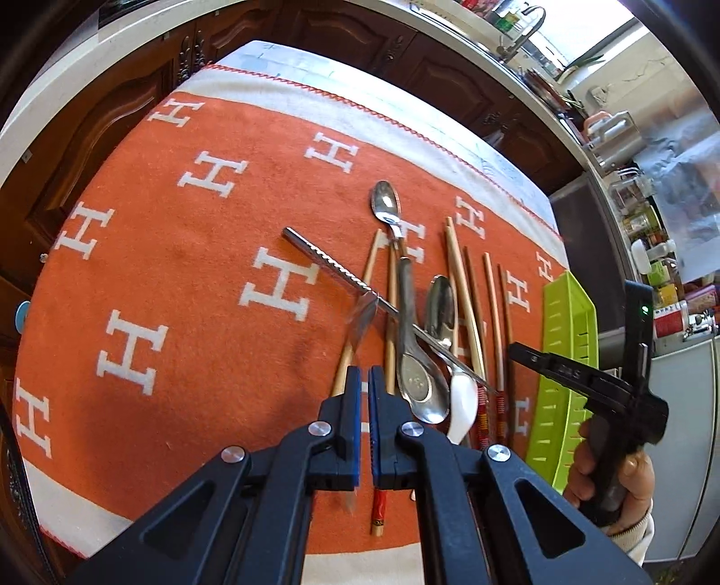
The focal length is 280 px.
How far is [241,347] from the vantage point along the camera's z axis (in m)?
0.161

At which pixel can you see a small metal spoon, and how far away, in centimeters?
[362,315], 19.5 centimeters

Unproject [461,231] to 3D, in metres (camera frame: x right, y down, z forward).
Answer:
(0.113, -0.081, 0.281)

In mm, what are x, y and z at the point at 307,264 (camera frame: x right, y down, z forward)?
(-37, -29, 196)

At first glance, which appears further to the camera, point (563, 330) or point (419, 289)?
point (563, 330)

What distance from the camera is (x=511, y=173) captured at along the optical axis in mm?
420

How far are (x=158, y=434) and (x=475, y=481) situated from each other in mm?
168

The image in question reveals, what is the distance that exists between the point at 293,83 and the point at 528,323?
0.412m

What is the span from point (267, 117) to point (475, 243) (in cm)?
26.1

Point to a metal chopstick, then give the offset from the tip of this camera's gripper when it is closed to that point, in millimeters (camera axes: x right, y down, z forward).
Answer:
(333, 266), offset (-18, -63, 66)

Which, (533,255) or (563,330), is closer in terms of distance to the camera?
(563,330)

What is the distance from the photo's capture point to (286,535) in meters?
0.041

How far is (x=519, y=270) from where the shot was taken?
0.315 meters

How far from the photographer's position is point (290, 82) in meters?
0.248

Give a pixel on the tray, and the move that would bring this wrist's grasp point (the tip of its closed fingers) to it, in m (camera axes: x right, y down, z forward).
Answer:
[567, 341], offset (0.248, 0.008, 0.128)

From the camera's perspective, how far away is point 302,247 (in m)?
0.194

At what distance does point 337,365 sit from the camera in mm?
184

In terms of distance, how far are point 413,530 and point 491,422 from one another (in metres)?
0.123

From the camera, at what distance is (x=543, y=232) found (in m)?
0.393

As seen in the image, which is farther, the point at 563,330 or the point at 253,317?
the point at 563,330

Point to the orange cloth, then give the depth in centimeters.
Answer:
[179,269], 15.5 centimeters
